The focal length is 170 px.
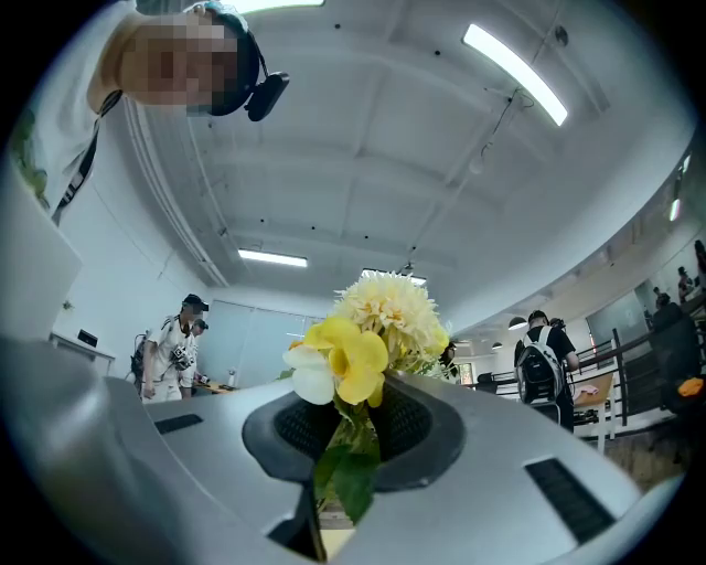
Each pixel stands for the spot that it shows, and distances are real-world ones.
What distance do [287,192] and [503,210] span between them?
4.295 m

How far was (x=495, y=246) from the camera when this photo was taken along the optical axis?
2.826 metres

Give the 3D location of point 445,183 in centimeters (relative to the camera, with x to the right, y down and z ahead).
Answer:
(154.4, -176.8, 245.7)

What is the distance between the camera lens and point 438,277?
4.352 m

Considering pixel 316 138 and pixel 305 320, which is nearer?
pixel 316 138

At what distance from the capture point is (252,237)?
3.458 metres

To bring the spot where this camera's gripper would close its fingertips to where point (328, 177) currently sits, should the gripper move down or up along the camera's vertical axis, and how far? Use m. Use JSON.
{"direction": "up", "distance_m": 1.879}

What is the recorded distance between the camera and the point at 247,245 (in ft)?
11.974

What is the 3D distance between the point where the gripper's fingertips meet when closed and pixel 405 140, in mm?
3027

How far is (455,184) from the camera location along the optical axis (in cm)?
245.8

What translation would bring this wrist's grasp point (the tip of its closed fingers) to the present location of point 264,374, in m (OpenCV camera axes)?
(-1.844, 1.746, 2.772)

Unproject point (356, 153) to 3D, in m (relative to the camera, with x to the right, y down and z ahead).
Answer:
(0.006, -2.034, 2.206)

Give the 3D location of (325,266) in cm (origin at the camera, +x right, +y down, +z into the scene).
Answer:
(-77.9, -47.5, 422.0)

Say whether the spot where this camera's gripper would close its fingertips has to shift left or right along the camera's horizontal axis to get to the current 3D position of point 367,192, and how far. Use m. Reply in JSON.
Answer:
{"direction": "right", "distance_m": 0.211}

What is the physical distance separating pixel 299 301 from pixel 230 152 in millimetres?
3384

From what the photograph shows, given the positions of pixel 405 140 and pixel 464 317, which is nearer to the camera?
pixel 405 140

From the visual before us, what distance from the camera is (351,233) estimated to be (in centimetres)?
350.2

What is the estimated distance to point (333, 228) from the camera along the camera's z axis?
340.9 cm

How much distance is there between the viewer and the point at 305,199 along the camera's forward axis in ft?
9.360

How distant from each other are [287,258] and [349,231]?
4.632 feet

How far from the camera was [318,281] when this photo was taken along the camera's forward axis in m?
4.289

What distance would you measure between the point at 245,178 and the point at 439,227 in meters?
3.960

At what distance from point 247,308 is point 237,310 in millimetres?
250

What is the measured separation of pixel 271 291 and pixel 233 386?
2.288m

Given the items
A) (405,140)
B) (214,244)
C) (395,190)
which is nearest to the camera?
(405,140)

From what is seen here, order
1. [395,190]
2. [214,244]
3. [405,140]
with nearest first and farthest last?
[405,140], [395,190], [214,244]

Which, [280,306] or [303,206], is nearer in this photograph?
[303,206]
